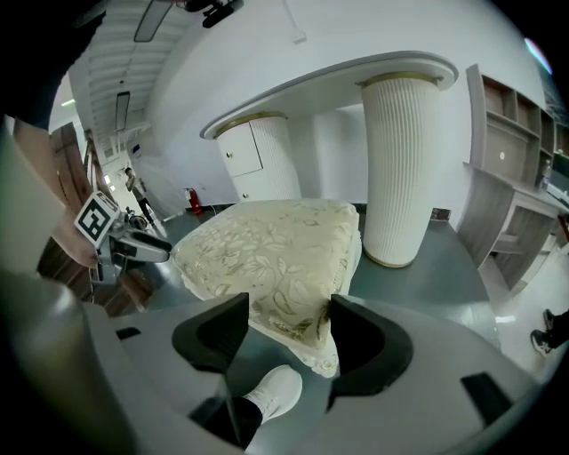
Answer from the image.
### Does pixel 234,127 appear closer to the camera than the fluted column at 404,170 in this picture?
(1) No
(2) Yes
(1)

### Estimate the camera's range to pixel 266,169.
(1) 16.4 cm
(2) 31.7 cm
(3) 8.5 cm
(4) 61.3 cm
(4)

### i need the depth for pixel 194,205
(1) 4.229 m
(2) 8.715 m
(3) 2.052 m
(3)

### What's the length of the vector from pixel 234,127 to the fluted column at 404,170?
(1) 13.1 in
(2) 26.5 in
(2)

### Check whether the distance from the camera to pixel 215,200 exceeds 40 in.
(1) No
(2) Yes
(2)

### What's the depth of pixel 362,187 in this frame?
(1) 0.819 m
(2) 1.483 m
(1)

